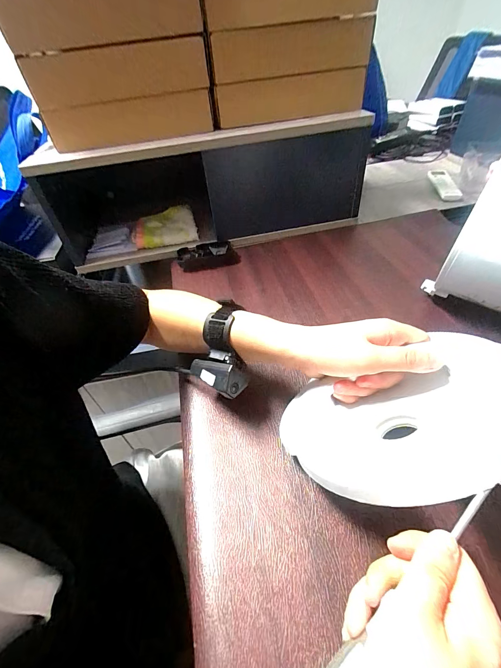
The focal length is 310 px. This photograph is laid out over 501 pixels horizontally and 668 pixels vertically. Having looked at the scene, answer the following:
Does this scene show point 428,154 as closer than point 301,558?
No

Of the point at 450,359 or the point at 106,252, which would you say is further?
the point at 106,252

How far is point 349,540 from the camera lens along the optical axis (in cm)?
27.2

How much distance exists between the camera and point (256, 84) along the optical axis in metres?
0.532

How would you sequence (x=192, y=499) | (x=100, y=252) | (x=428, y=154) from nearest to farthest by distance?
(x=192, y=499)
(x=100, y=252)
(x=428, y=154)

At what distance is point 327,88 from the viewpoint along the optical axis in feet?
1.895

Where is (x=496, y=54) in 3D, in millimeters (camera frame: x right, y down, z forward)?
(563, -639, 698)

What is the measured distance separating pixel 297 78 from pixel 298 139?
10.3 centimetres

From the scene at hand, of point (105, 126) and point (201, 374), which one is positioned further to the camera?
point (105, 126)

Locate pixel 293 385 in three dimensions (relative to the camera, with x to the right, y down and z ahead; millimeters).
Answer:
(56, 67, 395)

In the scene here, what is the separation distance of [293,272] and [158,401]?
0.340m

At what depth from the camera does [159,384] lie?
26.03 inches

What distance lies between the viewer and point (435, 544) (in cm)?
18.0

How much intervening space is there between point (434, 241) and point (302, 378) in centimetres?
39.0

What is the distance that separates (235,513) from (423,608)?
6.99 inches

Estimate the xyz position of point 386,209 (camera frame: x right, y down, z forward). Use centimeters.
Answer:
(34.4, -31.4, 77.1)

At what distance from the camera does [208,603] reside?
0.250 metres

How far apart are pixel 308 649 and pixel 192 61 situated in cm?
76.9

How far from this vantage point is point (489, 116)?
779mm

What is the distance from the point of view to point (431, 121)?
113.9 centimetres

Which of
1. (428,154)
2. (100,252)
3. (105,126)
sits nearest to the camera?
(100,252)

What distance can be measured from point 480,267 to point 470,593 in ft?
1.110

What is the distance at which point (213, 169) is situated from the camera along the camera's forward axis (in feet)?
1.891
